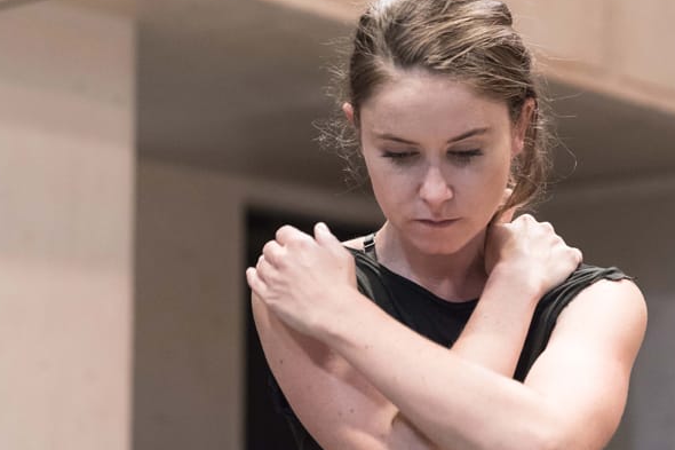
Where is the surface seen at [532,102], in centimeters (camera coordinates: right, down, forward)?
(21, -13, 304)

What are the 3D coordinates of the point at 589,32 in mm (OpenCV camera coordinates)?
(791, -602, 8982)

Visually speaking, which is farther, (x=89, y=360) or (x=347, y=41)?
(x=89, y=360)

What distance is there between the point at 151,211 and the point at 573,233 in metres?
2.40

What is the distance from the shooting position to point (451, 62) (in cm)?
280

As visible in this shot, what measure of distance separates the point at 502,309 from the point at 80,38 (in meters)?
4.62

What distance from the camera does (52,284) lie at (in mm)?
7092

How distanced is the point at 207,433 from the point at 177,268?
25.9 inches

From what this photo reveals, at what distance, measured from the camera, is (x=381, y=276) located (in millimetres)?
3106

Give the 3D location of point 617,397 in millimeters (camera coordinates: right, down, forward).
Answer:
(269, 166, 2749)

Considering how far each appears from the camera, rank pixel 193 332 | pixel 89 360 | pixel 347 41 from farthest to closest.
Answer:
1. pixel 193 332
2. pixel 89 360
3. pixel 347 41

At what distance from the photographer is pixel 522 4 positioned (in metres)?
8.53

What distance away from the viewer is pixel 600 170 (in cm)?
1160

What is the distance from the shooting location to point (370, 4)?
10.2 ft

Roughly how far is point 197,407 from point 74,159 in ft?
13.0

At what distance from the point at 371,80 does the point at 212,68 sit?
5.65m

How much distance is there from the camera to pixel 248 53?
8.15 metres

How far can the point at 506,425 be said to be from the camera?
2.57 m

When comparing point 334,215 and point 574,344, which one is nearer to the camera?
point 574,344

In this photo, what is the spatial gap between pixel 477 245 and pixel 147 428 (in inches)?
305

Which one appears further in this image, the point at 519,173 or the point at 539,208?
the point at 539,208

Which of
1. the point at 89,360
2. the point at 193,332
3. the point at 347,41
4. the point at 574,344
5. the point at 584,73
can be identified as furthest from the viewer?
the point at 193,332

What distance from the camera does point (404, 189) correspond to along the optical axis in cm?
282
